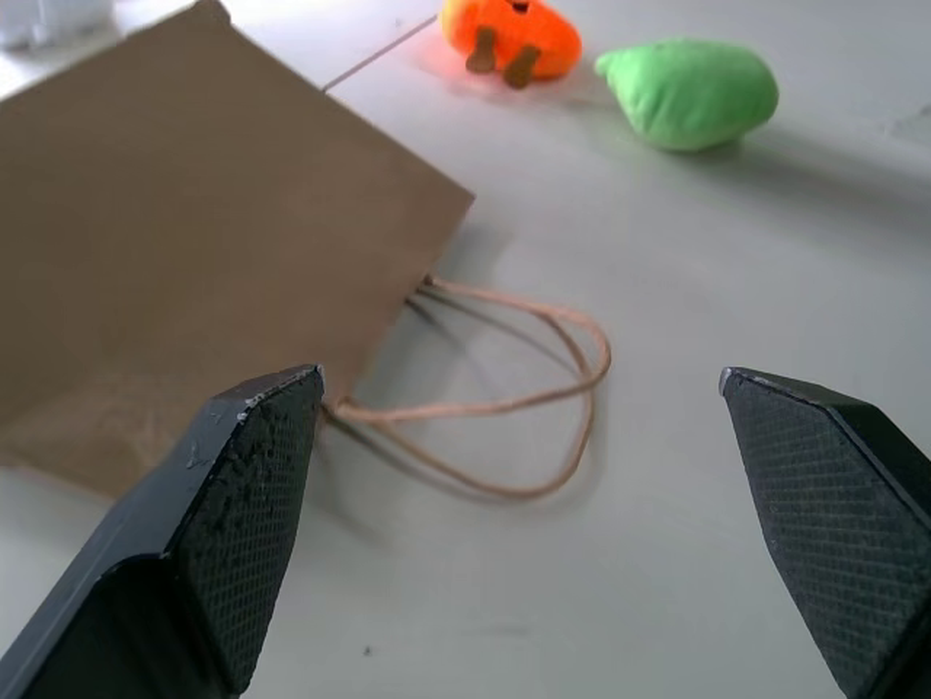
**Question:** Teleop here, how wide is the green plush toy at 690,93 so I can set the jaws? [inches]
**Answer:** About 3.4in

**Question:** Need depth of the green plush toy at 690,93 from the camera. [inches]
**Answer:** About 12.3in

